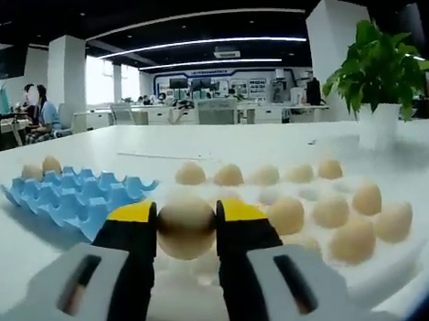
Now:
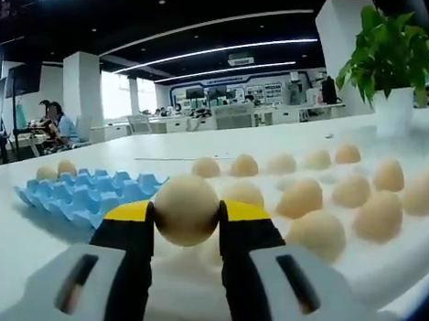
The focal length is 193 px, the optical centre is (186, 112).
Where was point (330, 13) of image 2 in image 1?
[322, 16]
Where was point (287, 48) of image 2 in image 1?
[275, 46]
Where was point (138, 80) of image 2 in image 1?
[122, 67]
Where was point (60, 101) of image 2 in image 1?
[45, 85]
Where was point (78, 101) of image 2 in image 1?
[62, 87]
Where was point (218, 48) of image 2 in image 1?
[205, 40]
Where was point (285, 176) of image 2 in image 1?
[269, 188]
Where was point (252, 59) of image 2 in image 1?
[238, 53]
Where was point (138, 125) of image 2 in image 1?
[120, 114]
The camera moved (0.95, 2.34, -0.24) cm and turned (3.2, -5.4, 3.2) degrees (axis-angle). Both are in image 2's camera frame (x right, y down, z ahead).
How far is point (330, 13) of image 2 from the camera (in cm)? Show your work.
Match in image 1: (322, 16)
Lens distortion: too large to triangulate
Estimated depth ≈ 227.9 cm
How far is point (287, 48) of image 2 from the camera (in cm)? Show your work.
Match in image 1: (275, 46)
Lens distortion: too large to triangulate
Estimated depth ≈ 464.0 cm
